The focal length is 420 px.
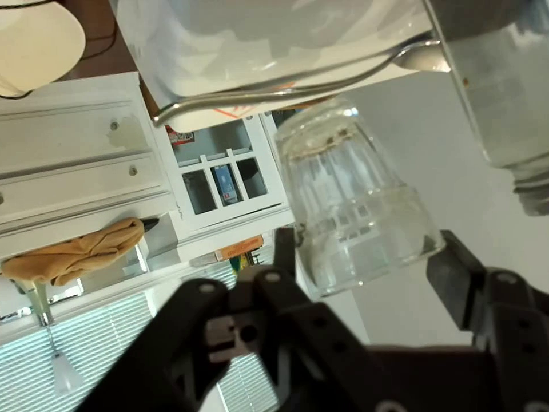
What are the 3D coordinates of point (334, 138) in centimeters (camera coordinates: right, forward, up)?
(2.3, 16.4, 2.6)

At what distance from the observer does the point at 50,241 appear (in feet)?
4.60

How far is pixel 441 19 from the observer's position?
16.2 centimetres

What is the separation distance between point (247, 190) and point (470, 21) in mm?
1689

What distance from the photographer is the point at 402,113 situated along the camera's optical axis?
1917 mm

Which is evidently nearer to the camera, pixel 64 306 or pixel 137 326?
pixel 64 306

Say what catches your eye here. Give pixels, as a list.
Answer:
- glass (358, 215)

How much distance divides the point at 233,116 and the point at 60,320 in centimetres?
167.6

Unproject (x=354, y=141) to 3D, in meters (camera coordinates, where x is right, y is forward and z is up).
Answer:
(0.031, 0.162, 0.025)

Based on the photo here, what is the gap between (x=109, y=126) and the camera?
61.82 inches

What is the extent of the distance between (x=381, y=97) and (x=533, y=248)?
923 millimetres

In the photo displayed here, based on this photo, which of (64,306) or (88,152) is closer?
(88,152)

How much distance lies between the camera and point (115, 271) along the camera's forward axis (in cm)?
182.5

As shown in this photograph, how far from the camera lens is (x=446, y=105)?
5.711ft

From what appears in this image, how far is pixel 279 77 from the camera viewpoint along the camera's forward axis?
0.22 metres

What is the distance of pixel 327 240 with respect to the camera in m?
0.14

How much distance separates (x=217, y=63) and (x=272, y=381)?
13.5cm

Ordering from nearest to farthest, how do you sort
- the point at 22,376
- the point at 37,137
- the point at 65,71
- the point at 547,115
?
the point at 547,115 < the point at 65,71 < the point at 37,137 < the point at 22,376
